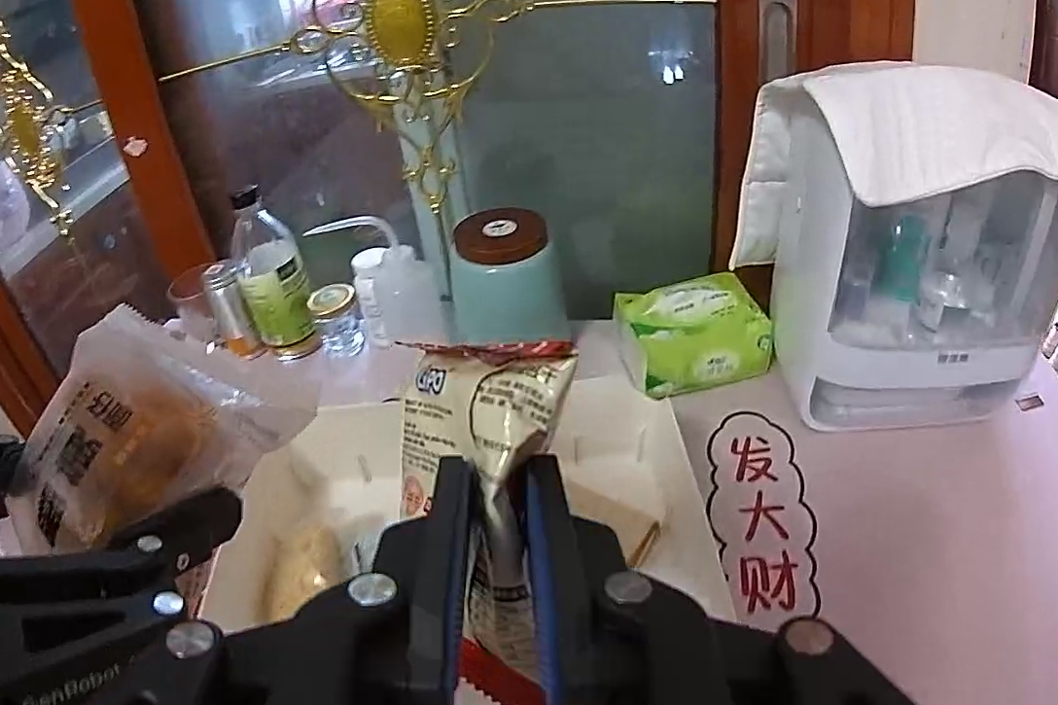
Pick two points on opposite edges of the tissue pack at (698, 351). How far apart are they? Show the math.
Physical size: about 10.0 cm
Edges: (685, 281), (706, 390)
Size in the image = sqrt((706 - 685)^2 + (390 - 281)^2) = 111 px
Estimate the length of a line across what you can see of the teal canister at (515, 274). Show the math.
Physical size: about 9.6 cm
Edges: (451, 281), (558, 271)
Size in the image = sqrt((558 - 451)^2 + (281 - 271)^2) = 107 px
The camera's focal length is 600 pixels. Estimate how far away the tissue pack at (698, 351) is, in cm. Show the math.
Depth = focal length * physical size / size in the image = 600 * 10.0 / 111 = 54.1 cm
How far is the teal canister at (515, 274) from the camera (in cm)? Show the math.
Depth = focal length * physical size / size in the image = 600 * 9.6 / 107 = 53.8 cm
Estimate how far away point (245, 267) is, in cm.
59.0
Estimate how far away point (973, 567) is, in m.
0.314
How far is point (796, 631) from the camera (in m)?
0.065
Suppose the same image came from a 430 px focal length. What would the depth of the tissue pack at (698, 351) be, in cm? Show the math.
Depth = focal length * physical size / size in the image = 430 * 10.0 / 111 = 38.7 cm
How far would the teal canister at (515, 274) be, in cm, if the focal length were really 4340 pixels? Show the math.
Depth = focal length * physical size / size in the image = 4340 * 9.6 / 107 = 389.4 cm
